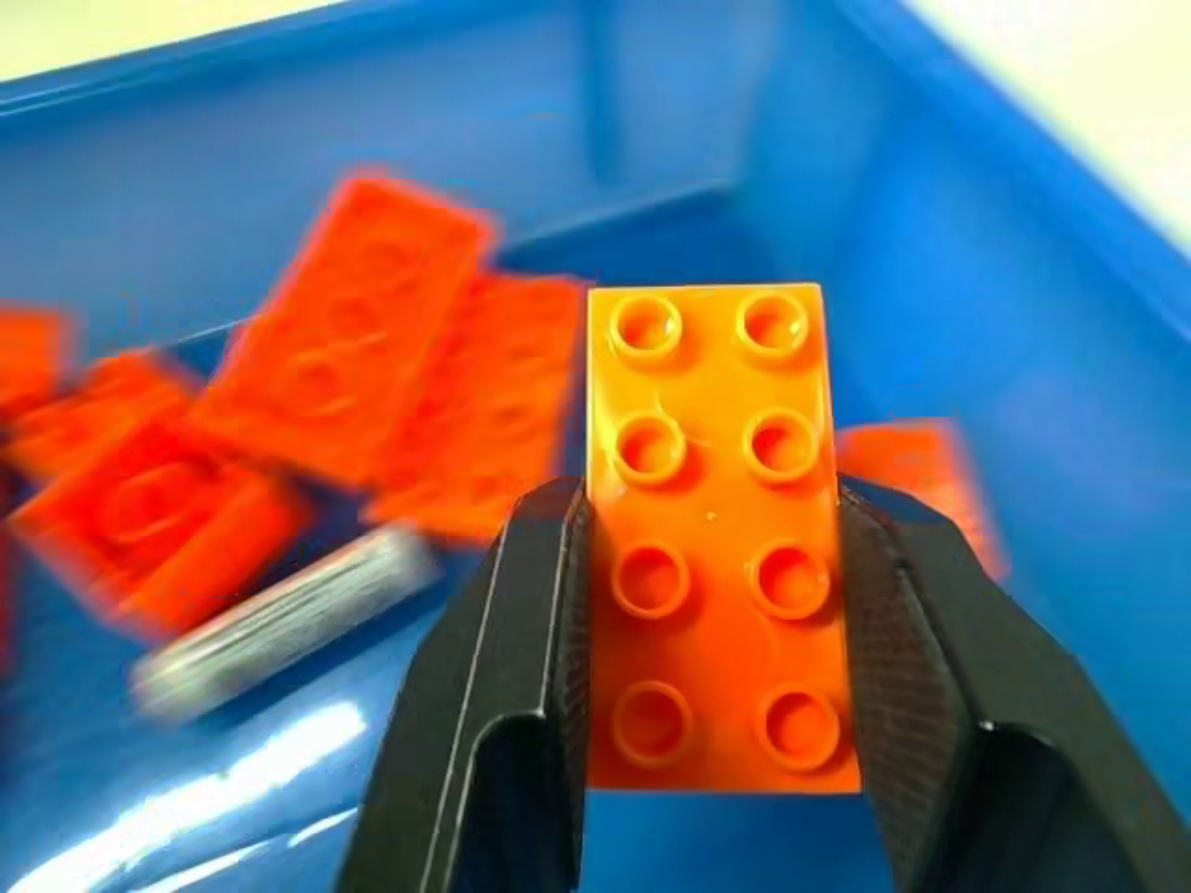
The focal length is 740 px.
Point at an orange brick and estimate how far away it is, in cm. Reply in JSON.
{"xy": [717, 531], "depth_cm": 8.6}
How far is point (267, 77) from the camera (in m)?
0.13
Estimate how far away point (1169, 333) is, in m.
0.09
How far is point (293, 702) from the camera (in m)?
0.13
